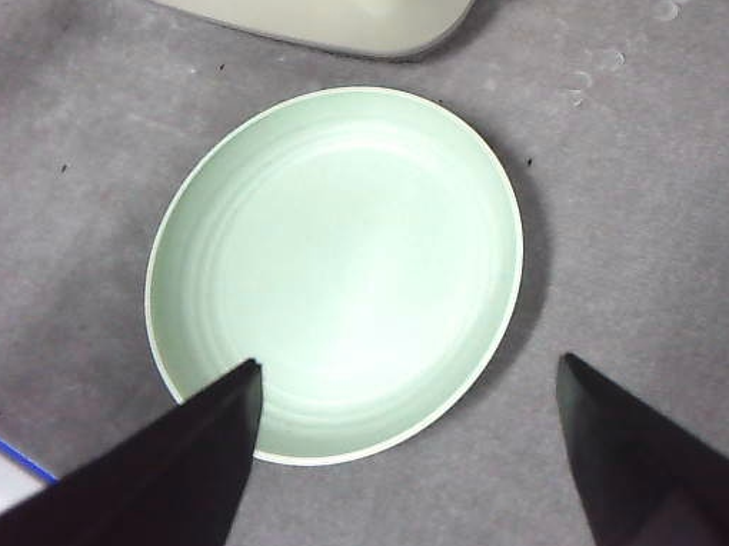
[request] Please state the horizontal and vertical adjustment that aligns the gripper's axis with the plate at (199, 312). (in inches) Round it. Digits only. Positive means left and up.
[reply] (4, -4)
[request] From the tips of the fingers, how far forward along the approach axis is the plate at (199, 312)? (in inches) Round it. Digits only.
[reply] 8
